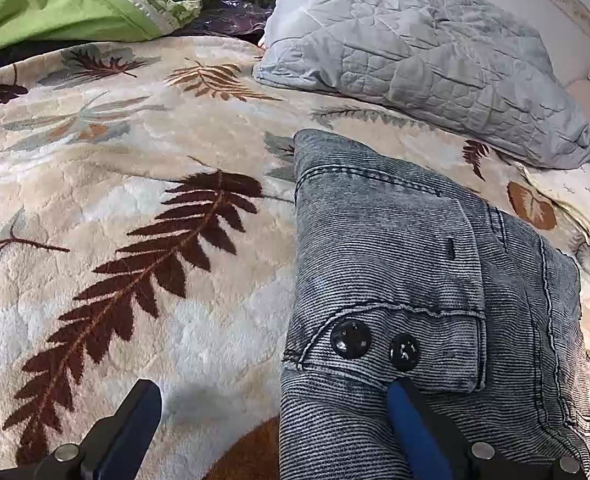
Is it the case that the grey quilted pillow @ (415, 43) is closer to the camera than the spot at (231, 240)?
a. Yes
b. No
b. No

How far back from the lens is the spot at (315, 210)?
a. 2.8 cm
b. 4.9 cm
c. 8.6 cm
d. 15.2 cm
d. 15.2 cm

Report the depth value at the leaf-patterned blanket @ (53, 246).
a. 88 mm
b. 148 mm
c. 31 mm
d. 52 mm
b. 148 mm

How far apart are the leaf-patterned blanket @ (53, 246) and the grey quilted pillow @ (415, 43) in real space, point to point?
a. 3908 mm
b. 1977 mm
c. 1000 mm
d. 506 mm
d. 506 mm

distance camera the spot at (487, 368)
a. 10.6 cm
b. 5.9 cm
a. 10.6 cm

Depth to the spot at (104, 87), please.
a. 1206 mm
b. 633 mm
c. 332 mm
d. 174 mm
c. 332 mm

